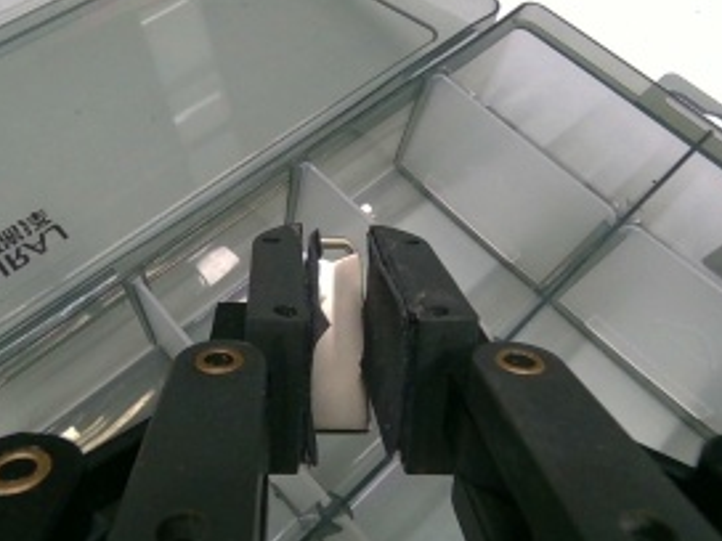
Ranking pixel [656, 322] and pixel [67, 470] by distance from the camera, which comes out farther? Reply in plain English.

That would be pixel [656, 322].

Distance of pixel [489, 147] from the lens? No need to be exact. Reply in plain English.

Pixel [489, 147] sits about 16 centimetres away.

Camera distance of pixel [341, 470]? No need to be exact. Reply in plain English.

The camera is 14 centimetres from pixel [341, 470].

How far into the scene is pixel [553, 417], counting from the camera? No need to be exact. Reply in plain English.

It's 6 centimetres away.

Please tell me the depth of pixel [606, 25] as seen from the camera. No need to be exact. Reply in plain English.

Pixel [606, 25] sits about 25 centimetres away.

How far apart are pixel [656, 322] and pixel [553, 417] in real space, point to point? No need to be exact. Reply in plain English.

They're about 11 centimetres apart.

